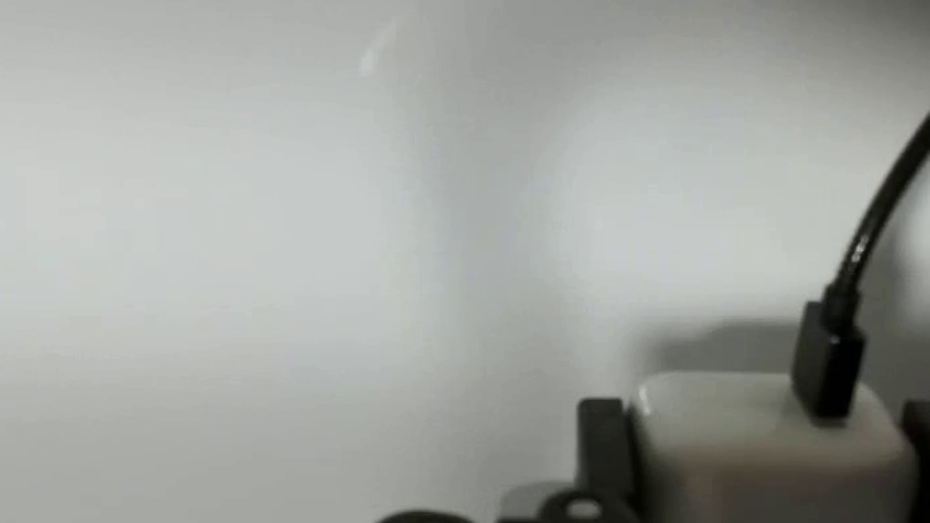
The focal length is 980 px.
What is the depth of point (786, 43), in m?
0.17
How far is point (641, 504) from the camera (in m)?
0.16
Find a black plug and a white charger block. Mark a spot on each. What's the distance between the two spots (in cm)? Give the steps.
Black plug: pixel (828, 336), depth ≈ 15.8 cm
White charger block: pixel (775, 490), depth ≈ 15.4 cm
Difference in the image plane ≈ 2.6 cm
Depth difference = 15.8 - 15.4 = 0.4 cm
Straight-line distance = √(difference in the image plane² + depth difference²) = √(2.6² + 0.4²) = 2.6 cm
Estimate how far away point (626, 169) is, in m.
0.18
